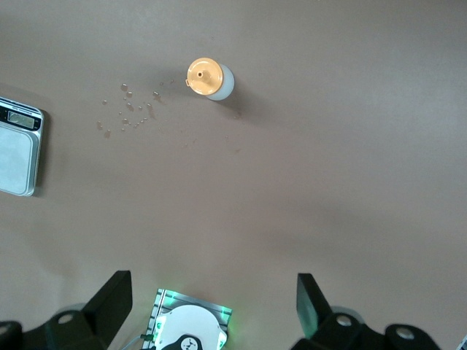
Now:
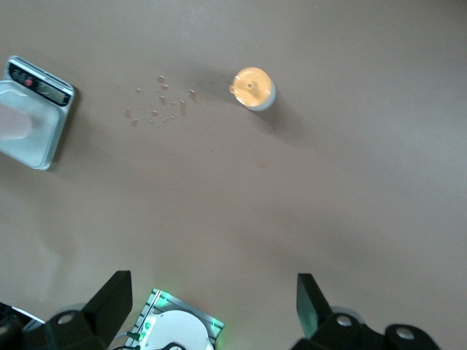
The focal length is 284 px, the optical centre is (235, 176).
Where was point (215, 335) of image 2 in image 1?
[226, 321]
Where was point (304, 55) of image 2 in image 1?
[254, 39]
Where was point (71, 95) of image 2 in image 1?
[41, 118]
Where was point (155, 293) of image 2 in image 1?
[161, 293]
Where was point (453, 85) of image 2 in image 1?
[396, 42]
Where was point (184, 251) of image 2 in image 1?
[180, 247]
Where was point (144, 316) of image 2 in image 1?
[154, 318]
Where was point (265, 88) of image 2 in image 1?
[217, 75]
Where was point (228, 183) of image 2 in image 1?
[208, 174]
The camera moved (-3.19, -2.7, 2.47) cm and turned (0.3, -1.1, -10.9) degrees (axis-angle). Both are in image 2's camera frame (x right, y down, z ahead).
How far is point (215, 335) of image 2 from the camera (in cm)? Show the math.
In image 1: (226, 321)
Lens distortion: small
Without the rotation = (226, 321) rotated by (-0.3, 1.1, 10.9) degrees = (204, 319)
Parallax in y = 319 - 335 = -16 px
Pixels from centre = 319 - 176 = 143 px
Depth = (focal length · move down - pixels from centre · move ahead) / parallax = (284 · (-2.7) - 143 · 2.47) / (-16) = (-766.8 - 353.21) / (-16) = -1120.01 / (-16) = 70.0 cm
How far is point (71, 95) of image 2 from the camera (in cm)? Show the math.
In image 1: (41, 118)
Lens distortion: small
Without the rotation = (41, 118) rotated by (-0.3, 1.1, 10.9) degrees = (63, 86)
Parallax in y = 86 - 95 = -9 px, too small to triangulate
Depth ≈ 56.9 cm
